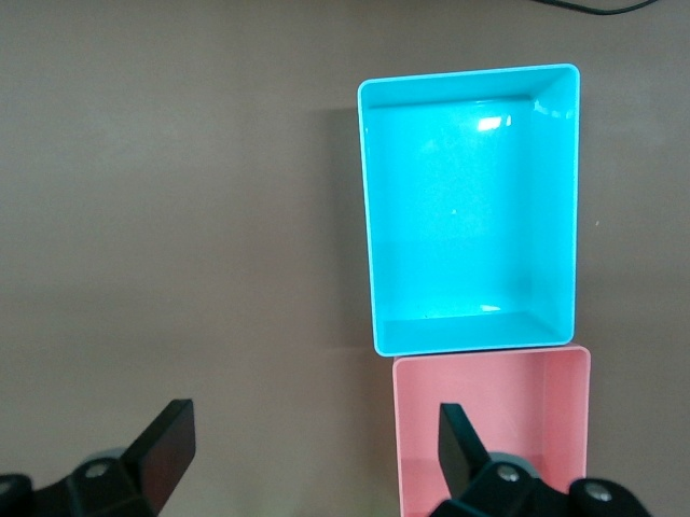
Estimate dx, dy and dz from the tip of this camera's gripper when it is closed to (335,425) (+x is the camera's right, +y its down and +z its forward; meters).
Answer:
(-0.007, 0.190, 0.463)

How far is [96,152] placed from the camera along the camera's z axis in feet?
1.884

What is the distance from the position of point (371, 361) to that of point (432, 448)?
0.545 feet

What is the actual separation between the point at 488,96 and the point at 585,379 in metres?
0.381

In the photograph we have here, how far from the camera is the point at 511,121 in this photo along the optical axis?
55.6 centimetres

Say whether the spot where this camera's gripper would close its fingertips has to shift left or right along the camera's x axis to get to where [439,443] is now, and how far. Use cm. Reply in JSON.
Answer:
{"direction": "right", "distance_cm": 4.4}

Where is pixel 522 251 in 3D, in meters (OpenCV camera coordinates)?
(0.244, -0.012, 0.582)

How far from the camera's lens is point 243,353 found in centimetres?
61.3

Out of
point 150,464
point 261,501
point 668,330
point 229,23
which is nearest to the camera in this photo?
point 150,464

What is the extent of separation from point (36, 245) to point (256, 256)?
320 millimetres

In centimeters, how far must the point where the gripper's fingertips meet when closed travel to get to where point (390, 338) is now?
39.2

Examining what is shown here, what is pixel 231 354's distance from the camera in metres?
0.614

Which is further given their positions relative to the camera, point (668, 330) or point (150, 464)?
point (668, 330)

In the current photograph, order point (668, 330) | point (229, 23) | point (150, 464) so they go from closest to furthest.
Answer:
1. point (150, 464)
2. point (229, 23)
3. point (668, 330)

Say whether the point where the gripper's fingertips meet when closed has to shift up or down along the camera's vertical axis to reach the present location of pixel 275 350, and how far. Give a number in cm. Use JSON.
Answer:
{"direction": "down", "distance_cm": 7.3}

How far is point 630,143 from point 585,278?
0.624ft

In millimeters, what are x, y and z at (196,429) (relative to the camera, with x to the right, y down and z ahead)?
(-230, 258, 633)

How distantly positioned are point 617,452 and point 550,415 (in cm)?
13.5

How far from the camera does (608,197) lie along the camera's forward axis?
0.568m

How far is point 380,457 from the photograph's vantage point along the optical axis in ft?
2.077

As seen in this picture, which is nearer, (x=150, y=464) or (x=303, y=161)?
(x=150, y=464)

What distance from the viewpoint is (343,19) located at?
0.541m

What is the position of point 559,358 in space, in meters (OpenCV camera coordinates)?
(0.289, 0.134, 0.567)

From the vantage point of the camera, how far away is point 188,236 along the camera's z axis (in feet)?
1.932

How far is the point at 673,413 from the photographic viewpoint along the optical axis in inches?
24.05

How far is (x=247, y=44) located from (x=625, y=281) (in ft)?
2.015
